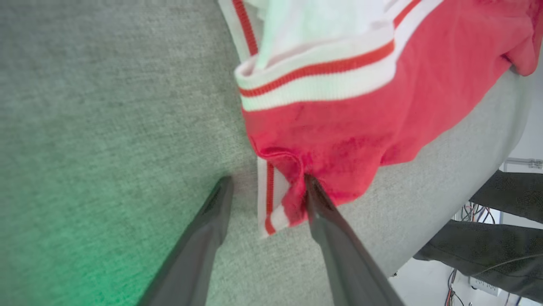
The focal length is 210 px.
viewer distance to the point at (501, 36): 172 mm
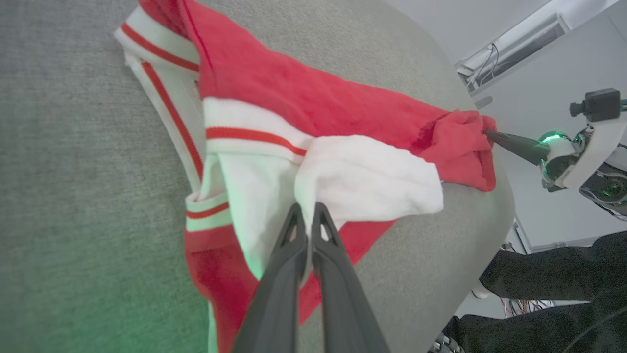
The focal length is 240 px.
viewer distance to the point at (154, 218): 111 mm
